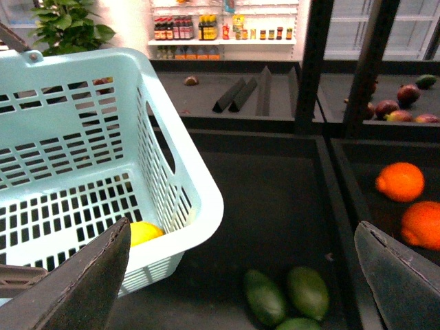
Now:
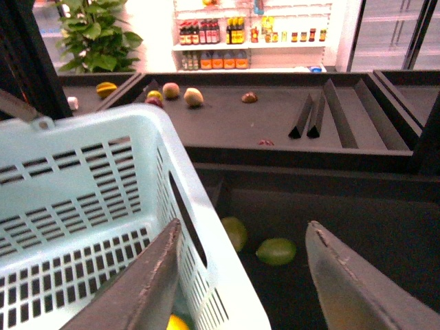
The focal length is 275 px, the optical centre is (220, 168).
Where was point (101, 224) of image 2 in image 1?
[86, 167]
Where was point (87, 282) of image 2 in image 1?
[72, 214]
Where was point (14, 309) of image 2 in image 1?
[4, 238]
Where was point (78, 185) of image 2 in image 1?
[65, 123]
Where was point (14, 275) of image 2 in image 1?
[2, 212]
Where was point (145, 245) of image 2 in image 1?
[126, 187]
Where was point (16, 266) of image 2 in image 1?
[4, 204]
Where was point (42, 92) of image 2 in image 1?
hidden
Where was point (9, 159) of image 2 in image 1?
[2, 88]
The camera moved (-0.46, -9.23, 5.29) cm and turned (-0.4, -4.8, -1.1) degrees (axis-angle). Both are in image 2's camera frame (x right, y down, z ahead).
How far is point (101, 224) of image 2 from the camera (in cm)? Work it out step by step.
In image 1: (86, 167)
Lens distortion: small
Without the rotation = (86, 167) rotated by (0.4, 4.8, 1.1) degrees = (114, 163)
Shift in y = 163 − 224 = -61 px
Pixels from centre = 163 − 168 = -5 px
Depth = (focal length × move down − pixels from centre × move ahead) ÷ shift = (275 × (-9.23) − (-5) × 5.29) ÷ (-61) = (-2538.25 − (-26.45)) ÷ (-61) = -2511.8 ÷ (-61) = 41.2 cm
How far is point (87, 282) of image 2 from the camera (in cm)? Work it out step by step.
In image 1: (72, 214)
Lens distortion: small
Without the rotation = (72, 214) rotated by (0.4, 4.8, 1.1) degrees = (100, 208)
Shift in y = 208 − 282 = -74 px
Pixels from centre = 208 − 168 = 40 px
Depth = (focal length × move down − pixels from centre × move ahead) ÷ shift = (275 × (-9.23) − 40 × 5.29) ÷ (-74) = (-2538.25 − 211.6) ÷ (-74) = -2749.85 ÷ (-74) = 37.2 cm
